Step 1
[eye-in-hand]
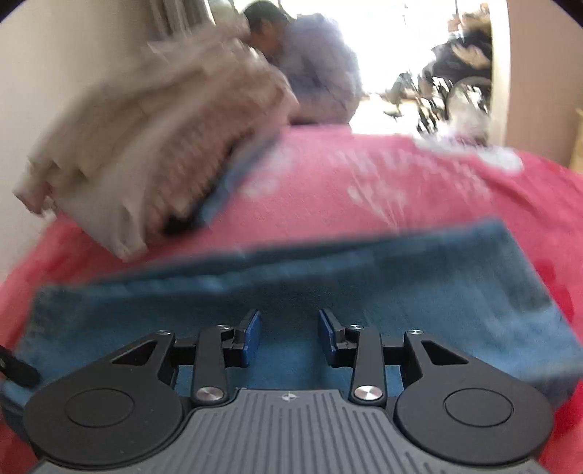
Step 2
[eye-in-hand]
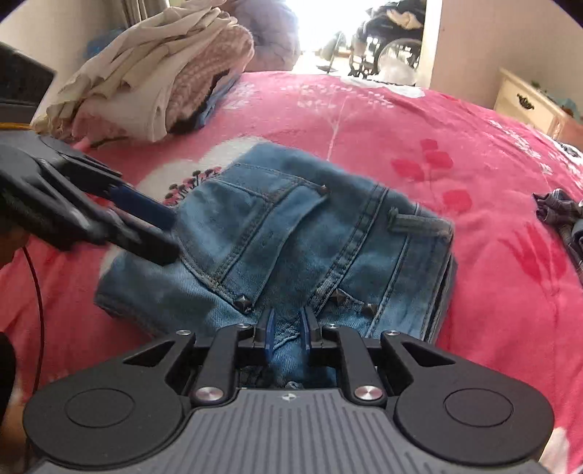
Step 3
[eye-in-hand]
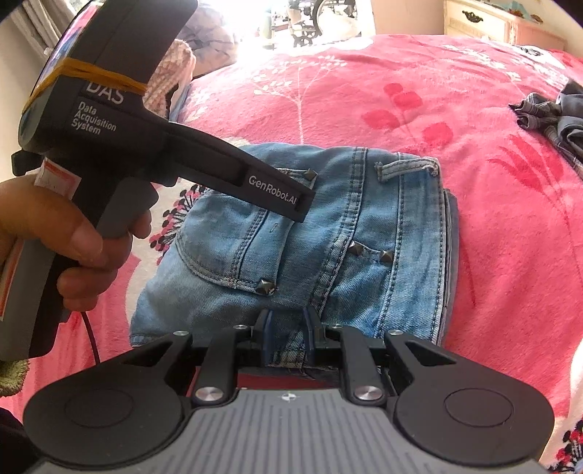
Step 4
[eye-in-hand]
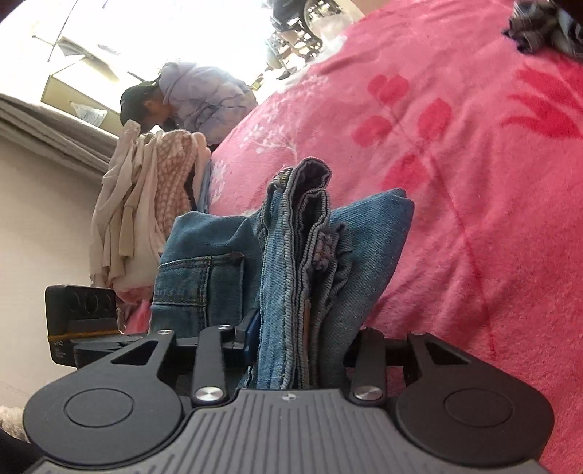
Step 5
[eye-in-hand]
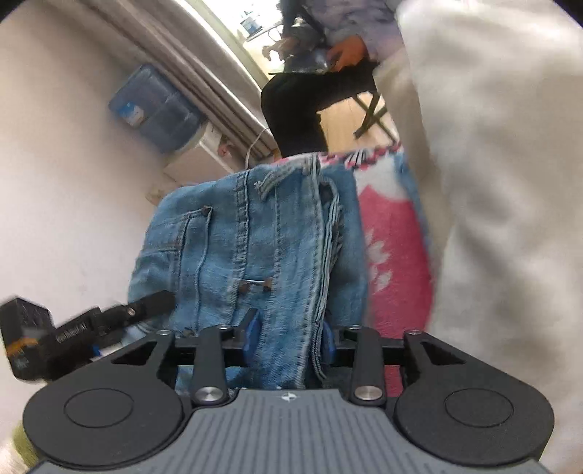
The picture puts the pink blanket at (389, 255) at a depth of 23 cm.
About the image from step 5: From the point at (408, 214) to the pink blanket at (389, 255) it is 4 cm.
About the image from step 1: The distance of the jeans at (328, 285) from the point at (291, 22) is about 105 cm.
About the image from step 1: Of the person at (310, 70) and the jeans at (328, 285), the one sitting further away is the person.
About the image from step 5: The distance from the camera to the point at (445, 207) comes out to 12 cm.
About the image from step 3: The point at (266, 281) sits 17 cm from the camera.
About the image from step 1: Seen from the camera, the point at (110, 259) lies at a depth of 29 cm.
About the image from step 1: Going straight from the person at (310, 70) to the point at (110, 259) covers 91 cm.
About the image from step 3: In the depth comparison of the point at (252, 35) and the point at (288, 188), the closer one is the point at (288, 188).
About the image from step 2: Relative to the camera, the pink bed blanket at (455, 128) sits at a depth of 38 cm.
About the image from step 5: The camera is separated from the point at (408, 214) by 24 cm.
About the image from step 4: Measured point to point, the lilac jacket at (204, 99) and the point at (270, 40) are 112 cm apart.
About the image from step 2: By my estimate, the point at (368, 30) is 133 cm from the camera.
